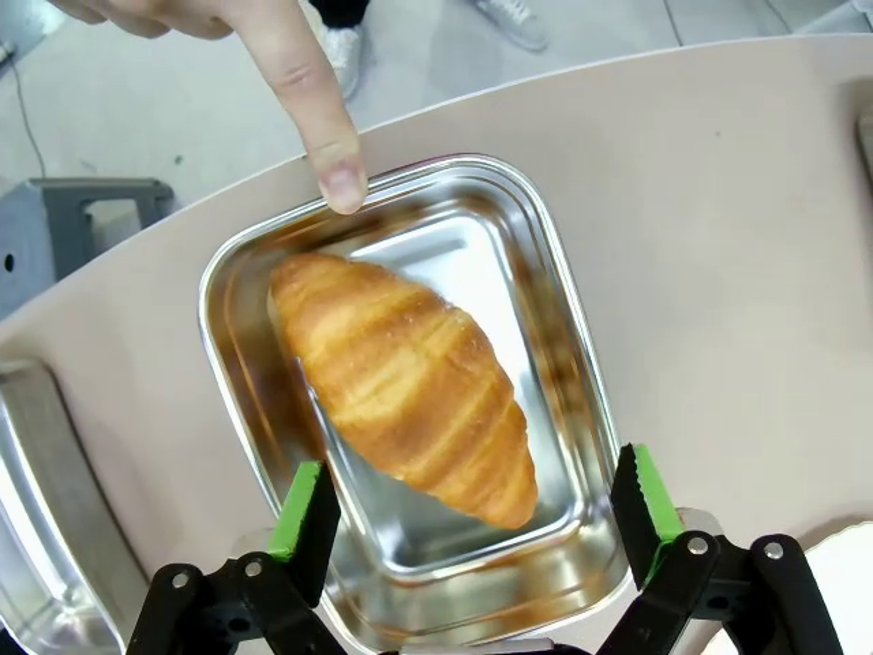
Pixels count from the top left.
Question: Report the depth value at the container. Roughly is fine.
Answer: Estimated at 184 millimetres.

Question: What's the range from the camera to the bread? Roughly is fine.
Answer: 175 millimetres from the camera.

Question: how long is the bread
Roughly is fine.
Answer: 136 millimetres.

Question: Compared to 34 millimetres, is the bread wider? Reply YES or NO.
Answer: YES

